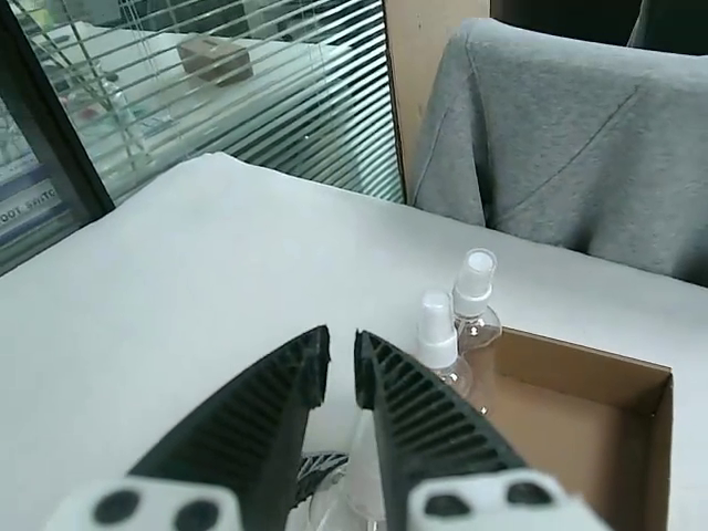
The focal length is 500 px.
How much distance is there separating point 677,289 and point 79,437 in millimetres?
554

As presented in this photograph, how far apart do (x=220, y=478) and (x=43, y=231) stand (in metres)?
0.821

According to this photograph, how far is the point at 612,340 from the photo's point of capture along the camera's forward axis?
17.63 inches

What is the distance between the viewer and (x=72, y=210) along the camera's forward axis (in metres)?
0.779

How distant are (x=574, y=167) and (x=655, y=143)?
7.1 cm

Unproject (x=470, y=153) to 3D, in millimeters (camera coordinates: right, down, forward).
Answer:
(112, -120, 529)

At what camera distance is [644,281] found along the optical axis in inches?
19.45

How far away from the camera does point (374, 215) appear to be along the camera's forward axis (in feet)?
2.014

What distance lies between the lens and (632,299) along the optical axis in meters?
0.479

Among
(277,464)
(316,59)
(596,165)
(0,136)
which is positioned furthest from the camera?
(316,59)

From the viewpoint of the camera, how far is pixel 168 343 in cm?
48.3

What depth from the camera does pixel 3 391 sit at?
0.459 meters

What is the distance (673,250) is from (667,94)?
162 mm

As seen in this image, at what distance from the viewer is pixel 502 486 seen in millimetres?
79

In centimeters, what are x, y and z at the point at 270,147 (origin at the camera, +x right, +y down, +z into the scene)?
(-20.4, -25.5, 107.7)

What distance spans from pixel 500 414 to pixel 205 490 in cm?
35.6

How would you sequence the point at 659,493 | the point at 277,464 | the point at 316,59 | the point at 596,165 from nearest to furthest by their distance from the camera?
the point at 277,464 < the point at 659,493 < the point at 596,165 < the point at 316,59

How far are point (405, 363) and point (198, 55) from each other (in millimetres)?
912

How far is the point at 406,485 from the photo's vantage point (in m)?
0.083

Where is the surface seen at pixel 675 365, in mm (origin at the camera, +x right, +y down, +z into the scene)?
(262, 84, 422)

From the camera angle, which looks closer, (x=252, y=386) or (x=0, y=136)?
(x=252, y=386)

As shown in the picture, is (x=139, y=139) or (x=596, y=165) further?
(x=139, y=139)

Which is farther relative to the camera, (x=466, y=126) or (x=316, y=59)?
(x=316, y=59)
